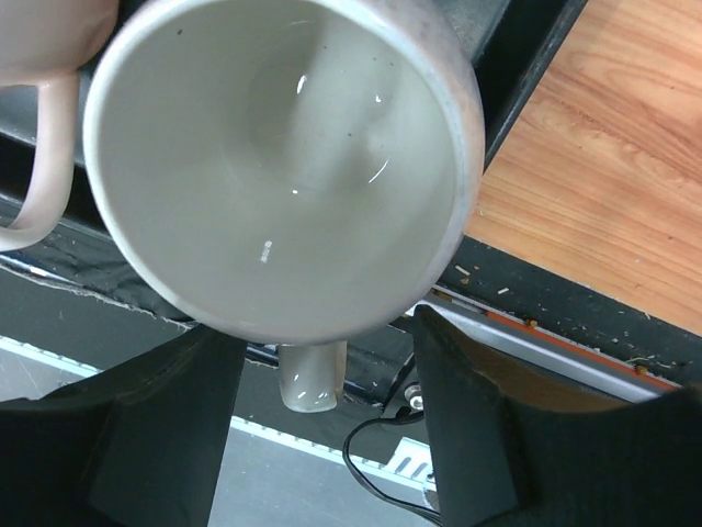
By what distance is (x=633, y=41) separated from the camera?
0.142 m

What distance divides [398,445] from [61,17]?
244 millimetres

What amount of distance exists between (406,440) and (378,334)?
7.9 cm

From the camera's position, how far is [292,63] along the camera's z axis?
5.08 inches

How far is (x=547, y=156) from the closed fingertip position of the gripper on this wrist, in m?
0.103

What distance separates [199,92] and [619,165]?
0.152m

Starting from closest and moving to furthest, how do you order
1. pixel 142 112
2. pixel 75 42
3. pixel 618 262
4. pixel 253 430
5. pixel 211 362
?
pixel 142 112 < pixel 211 362 < pixel 75 42 < pixel 618 262 < pixel 253 430

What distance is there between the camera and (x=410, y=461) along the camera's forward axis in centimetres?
25.7

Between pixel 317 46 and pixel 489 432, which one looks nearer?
pixel 489 432

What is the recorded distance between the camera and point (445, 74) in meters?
0.074

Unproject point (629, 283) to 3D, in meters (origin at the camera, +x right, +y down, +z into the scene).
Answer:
(0.124, 0.010, 0.187)

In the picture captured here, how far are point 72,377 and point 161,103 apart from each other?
8.26 inches

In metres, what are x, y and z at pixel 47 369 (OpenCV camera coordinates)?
(-0.169, 0.061, 0.238)

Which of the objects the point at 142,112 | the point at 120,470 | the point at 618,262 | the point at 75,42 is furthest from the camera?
the point at 618,262

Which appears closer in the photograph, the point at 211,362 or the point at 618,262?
the point at 211,362

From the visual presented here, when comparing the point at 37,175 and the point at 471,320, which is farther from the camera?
the point at 471,320

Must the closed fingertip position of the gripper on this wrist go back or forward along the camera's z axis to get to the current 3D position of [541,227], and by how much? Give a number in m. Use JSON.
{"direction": "forward", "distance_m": 0.028}

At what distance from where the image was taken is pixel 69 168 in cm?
13.8

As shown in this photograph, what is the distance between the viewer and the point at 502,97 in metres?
0.134

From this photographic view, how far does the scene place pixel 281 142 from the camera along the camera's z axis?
13.8cm

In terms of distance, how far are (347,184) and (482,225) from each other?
0.224 ft

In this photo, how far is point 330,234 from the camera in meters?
0.130

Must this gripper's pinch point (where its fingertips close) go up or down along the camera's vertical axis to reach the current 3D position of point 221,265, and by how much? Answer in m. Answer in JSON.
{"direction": "up", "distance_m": 0.018}

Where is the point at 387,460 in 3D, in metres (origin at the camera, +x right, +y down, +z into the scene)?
(0.024, 0.121, 0.257)

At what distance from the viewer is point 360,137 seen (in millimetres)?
138

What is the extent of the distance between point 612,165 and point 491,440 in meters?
0.137

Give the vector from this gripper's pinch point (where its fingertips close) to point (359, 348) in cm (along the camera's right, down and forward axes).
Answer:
(1.2, 2.5, 6.8)
